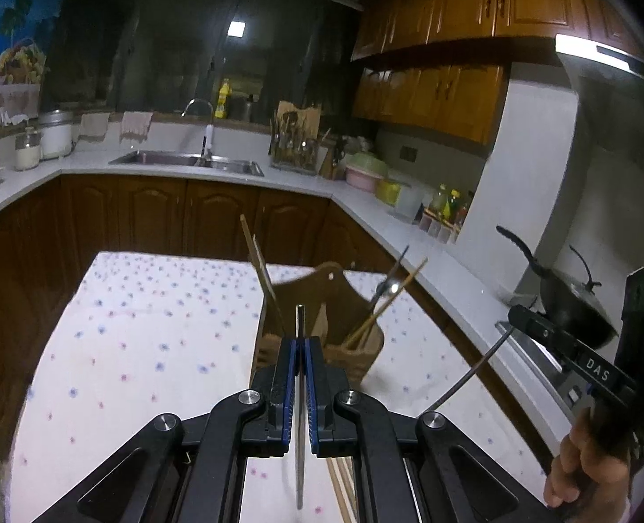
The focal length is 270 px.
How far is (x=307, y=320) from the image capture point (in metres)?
0.345

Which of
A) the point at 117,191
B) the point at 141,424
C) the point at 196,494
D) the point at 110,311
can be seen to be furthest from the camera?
the point at 117,191

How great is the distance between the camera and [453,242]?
3.397ft

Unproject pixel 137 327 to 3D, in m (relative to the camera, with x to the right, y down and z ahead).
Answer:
(-0.289, 0.102, 0.352)

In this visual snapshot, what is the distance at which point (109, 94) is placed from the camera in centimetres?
119.5

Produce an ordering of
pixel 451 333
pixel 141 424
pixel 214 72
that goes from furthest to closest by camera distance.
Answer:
pixel 214 72
pixel 451 333
pixel 141 424

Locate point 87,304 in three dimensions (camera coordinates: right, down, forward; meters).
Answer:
(-0.399, 0.070, 0.338)

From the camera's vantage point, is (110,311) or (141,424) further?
(110,311)

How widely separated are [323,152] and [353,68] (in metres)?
0.769

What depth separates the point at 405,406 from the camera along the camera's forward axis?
0.378m

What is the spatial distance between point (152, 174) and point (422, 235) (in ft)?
4.018

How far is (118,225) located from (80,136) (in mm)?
858

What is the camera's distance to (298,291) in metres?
0.329

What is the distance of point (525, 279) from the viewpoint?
28.59 inches

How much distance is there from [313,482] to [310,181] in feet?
4.715

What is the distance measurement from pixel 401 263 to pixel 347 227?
0.421 metres

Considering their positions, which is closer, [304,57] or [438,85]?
[438,85]

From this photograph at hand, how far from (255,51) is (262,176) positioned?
1057 mm

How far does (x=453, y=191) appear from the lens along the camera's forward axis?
1205 millimetres

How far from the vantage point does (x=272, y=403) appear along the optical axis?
0.065 m

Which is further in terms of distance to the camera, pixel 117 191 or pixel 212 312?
pixel 117 191

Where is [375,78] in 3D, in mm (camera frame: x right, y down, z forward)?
(379, -1204, 1496)

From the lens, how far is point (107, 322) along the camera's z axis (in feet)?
1.087
